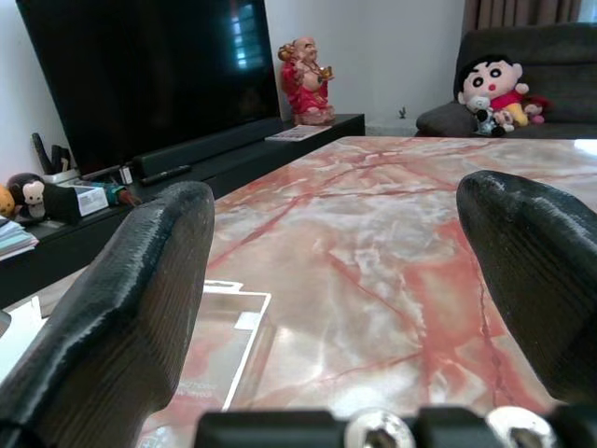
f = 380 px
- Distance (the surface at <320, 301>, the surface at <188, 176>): 107.9 cm
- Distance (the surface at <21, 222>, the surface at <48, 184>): 12.8 cm
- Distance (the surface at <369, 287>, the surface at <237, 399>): 14.6 cm
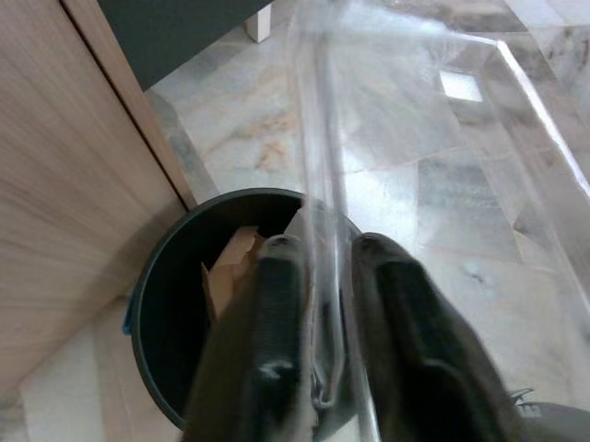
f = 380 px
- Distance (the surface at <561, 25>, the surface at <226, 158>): 92.5 cm
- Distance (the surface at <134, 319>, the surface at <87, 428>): 34.6 cm
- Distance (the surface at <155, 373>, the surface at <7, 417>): 39.0 cm
